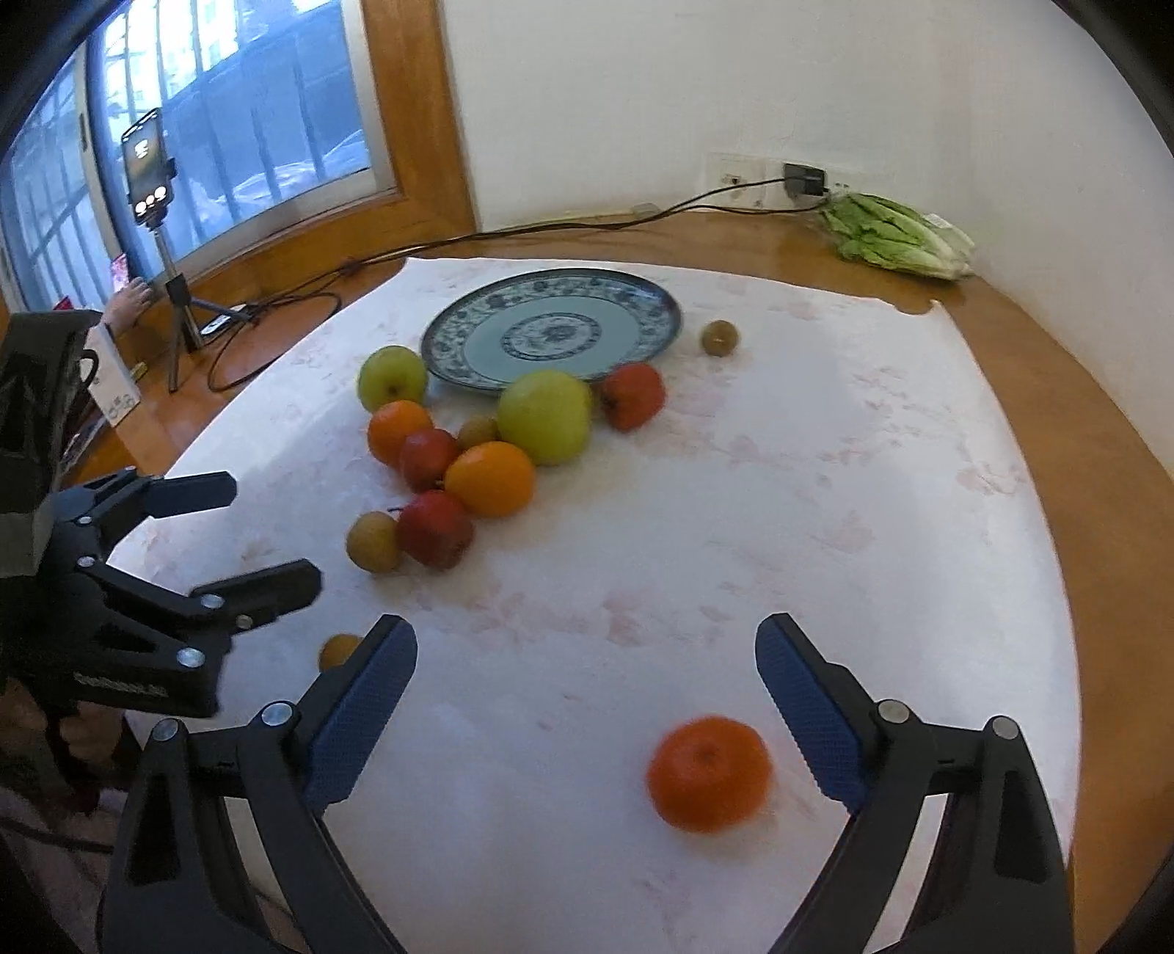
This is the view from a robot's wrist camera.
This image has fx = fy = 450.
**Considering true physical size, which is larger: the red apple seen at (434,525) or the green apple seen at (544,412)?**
green apple

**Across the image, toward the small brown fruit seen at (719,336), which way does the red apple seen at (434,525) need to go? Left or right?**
right

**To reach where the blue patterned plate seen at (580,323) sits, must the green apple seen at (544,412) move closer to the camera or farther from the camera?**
farther

